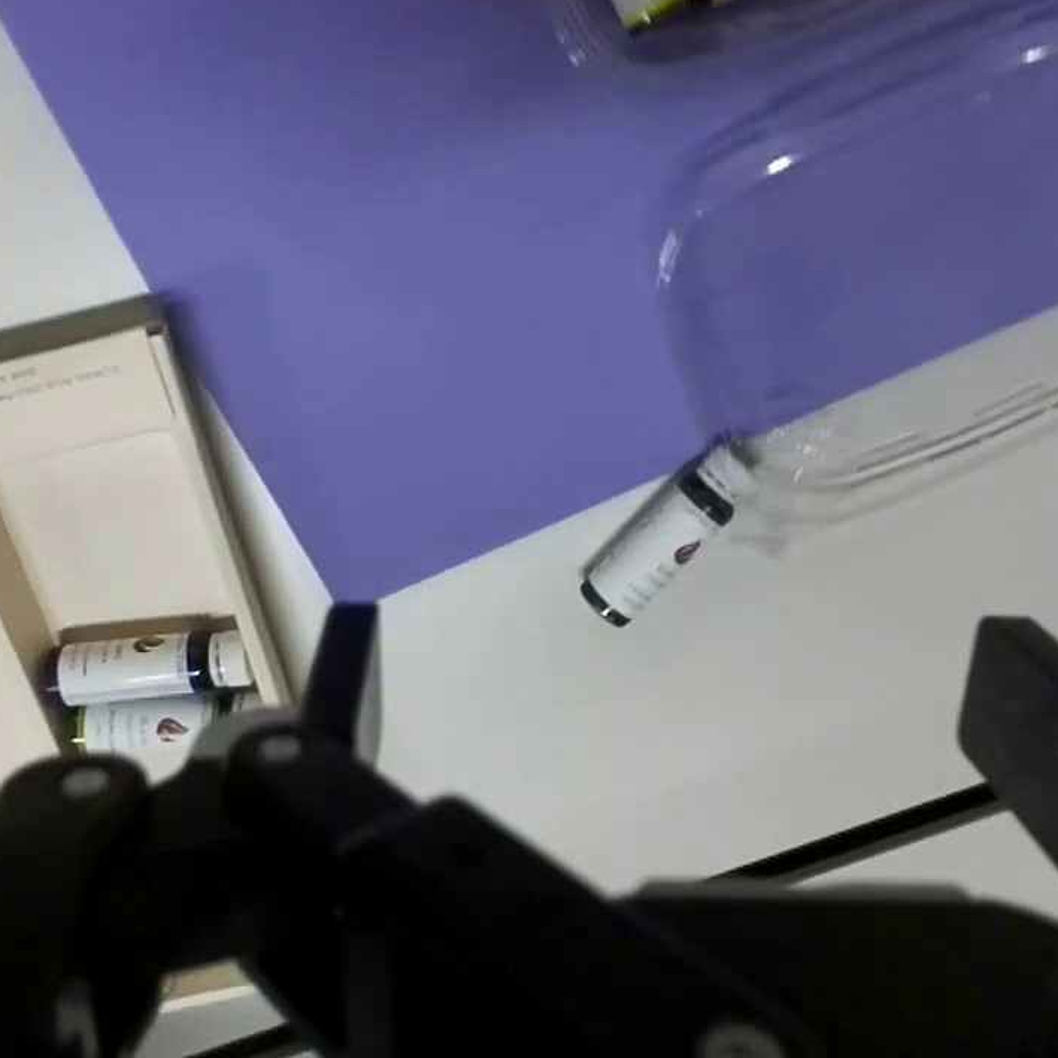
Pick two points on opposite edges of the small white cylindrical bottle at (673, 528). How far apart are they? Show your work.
Actual size ≈ 7.9 cm
Edge pixels: (593, 609), (740, 461)
Size in pixels = √((740 - 593)² + (609 - 461)²) = 209 px
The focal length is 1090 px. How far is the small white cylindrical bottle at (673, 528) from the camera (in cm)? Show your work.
Distance = focal length · actual size / size in pixels = 1090 · 7.9 / 209 = 41.2 cm
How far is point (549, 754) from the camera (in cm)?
46.9
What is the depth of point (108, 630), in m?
0.437
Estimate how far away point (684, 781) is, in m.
0.477
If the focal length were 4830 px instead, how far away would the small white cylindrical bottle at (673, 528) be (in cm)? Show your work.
Distance = focal length · actual size / size in pixels = 4830 · 7.9 / 209 = 182.6 cm
